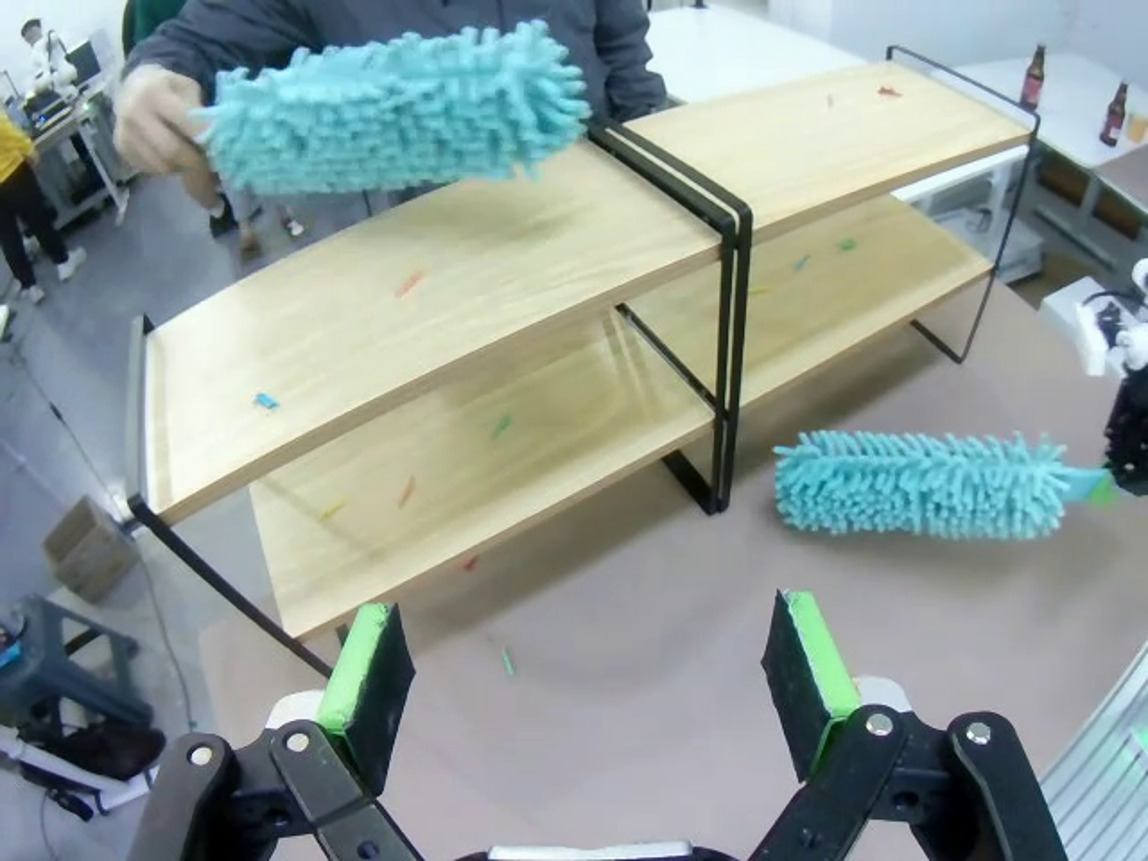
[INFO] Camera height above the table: 59.6 cm.
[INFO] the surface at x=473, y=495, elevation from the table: 15.8 cm.
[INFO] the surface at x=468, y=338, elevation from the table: 33.7 cm.
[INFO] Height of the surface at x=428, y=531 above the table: 15.7 cm.
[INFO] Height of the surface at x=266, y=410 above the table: 33.6 cm.
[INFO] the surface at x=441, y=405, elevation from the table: 15.5 cm.
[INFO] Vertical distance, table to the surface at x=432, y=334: 33.7 cm.
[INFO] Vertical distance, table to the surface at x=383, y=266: 33.8 cm.
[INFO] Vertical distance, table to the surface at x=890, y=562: 0.0 cm.
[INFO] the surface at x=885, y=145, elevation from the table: 34.2 cm.
